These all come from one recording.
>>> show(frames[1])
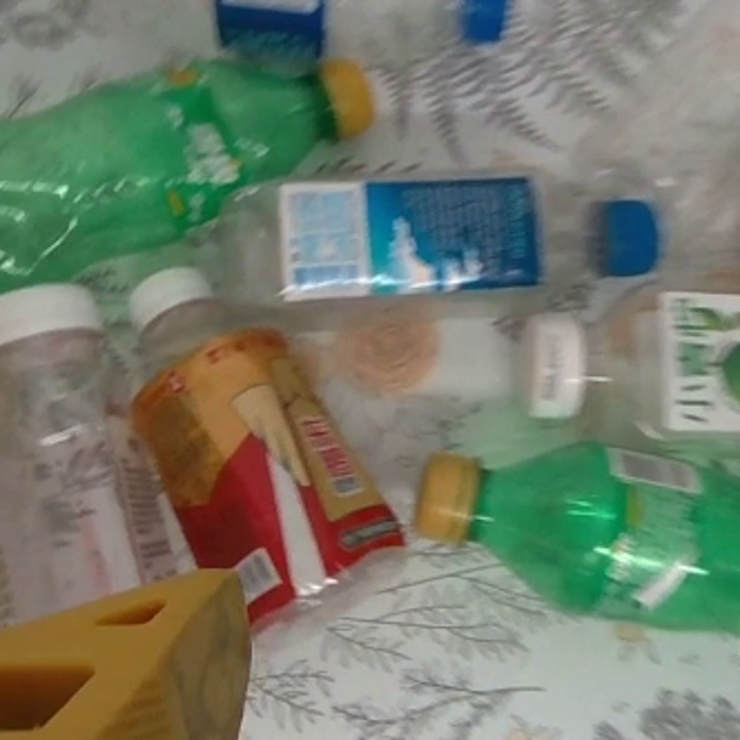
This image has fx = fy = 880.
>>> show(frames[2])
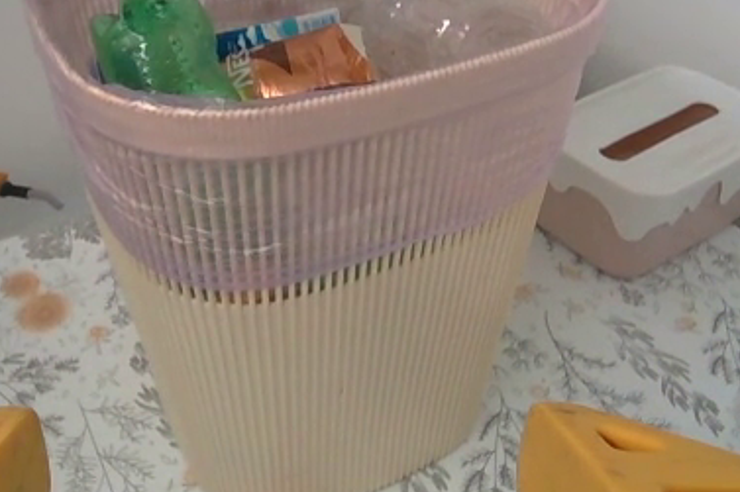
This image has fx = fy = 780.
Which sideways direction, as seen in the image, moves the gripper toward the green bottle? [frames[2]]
left
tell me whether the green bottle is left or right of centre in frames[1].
right
